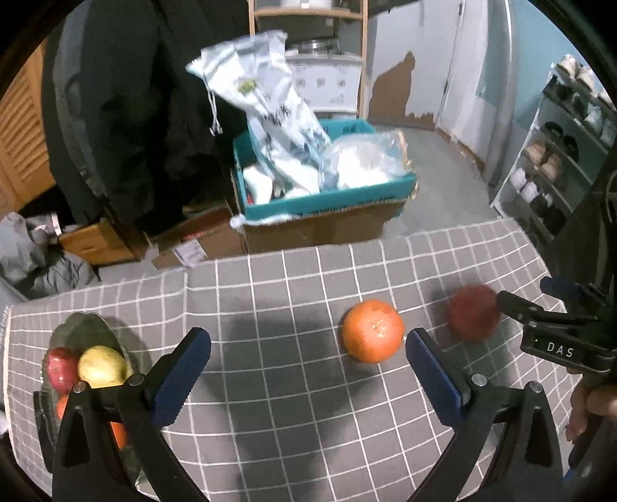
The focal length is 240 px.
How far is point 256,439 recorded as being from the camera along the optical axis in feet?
0.581

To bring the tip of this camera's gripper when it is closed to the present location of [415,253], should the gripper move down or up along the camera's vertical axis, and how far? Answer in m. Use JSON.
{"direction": "up", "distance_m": 0.044}

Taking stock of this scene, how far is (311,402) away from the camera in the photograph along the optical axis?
210 mm

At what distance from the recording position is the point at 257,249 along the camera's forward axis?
47.3cm

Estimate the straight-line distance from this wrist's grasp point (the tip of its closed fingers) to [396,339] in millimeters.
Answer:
121

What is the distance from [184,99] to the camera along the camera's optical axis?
0.337m

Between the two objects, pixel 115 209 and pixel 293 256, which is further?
pixel 115 209

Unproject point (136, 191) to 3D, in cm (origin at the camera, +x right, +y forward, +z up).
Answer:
(-35.1, 37.9, 14.2)

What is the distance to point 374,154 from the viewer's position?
1.426 ft

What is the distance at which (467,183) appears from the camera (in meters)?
1.065

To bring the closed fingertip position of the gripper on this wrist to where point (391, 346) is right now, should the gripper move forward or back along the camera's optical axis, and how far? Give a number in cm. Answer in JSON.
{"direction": "forward", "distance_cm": 7.3}

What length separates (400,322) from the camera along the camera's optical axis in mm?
214

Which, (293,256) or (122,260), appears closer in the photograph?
(293,256)

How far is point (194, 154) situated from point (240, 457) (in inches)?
21.00

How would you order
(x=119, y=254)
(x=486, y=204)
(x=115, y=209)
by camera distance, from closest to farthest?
(x=115, y=209) → (x=119, y=254) → (x=486, y=204)

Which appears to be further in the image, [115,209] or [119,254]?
[119,254]

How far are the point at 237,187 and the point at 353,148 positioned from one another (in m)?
0.243

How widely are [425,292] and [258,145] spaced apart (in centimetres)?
37.4

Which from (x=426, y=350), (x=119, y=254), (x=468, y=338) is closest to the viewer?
(x=426, y=350)

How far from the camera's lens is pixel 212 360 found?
0.214m

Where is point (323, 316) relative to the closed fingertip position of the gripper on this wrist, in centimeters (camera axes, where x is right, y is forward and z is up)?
(1.9, 13.1, -2.8)

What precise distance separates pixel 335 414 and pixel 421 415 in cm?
10.0

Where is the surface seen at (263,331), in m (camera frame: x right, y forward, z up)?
(-0.047, 0.246, -0.077)

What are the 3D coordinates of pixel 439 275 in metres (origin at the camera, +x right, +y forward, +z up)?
(0.183, 0.291, -0.020)

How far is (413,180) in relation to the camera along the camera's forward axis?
43.3 cm

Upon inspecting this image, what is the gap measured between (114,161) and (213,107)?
0.705 ft

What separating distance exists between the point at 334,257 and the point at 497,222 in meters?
0.331
